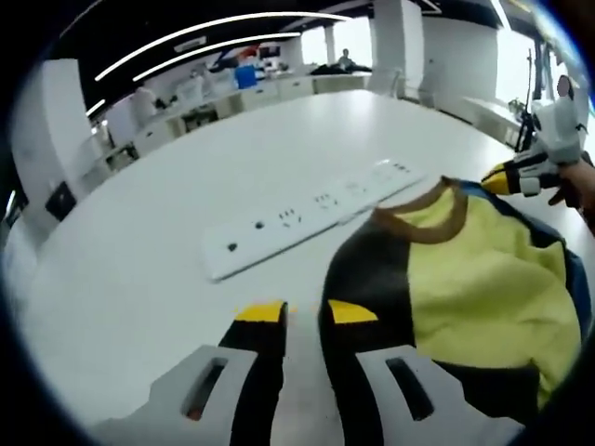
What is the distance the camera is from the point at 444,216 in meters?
0.166

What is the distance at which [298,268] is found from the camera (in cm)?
15.3

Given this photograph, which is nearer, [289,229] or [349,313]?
[349,313]

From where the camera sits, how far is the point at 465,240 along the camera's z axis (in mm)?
141

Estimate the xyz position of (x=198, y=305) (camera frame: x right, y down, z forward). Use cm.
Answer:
(-8.7, 7.0, 13.4)

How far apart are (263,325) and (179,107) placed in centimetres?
221.6

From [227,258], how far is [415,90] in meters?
3.571

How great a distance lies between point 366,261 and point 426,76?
498.4cm

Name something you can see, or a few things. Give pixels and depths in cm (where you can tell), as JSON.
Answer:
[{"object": "long white socket strip", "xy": [307, 218], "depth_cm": 19.1}, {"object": "brown collar", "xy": [437, 223], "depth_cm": 16.2}, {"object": "garment", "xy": [483, 280]}, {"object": "white table", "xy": [187, 204], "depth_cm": 23.4}]

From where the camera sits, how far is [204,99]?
4.804ft

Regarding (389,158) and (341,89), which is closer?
(389,158)

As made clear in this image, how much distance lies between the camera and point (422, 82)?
2772 millimetres

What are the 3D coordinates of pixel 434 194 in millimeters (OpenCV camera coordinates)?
(150, -29, 192)

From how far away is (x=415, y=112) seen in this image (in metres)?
0.465

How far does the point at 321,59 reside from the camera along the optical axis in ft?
13.420

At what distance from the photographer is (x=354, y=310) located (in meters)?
0.099

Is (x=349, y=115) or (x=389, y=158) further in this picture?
(x=349, y=115)

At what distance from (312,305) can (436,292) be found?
8.6cm
